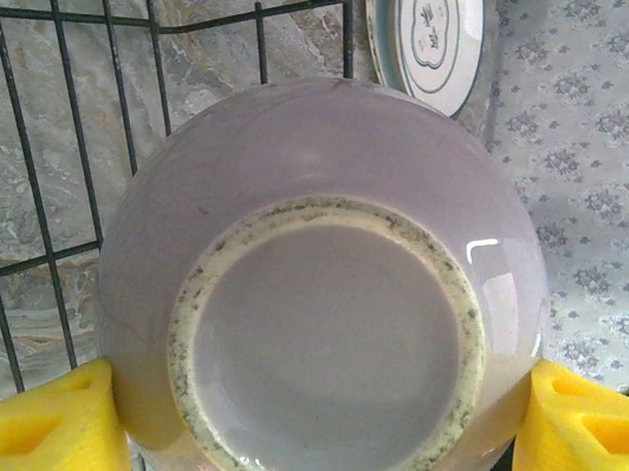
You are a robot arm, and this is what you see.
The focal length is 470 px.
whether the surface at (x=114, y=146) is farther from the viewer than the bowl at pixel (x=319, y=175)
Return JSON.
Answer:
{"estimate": true}
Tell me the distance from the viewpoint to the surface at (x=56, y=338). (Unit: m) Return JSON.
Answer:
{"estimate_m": 0.253}
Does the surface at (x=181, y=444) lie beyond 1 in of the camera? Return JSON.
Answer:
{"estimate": true}
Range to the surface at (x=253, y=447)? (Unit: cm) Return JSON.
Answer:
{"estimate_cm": 6.3}
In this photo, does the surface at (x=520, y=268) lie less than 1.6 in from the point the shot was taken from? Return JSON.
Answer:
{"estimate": false}
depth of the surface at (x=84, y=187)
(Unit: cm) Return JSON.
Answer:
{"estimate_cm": 25.2}
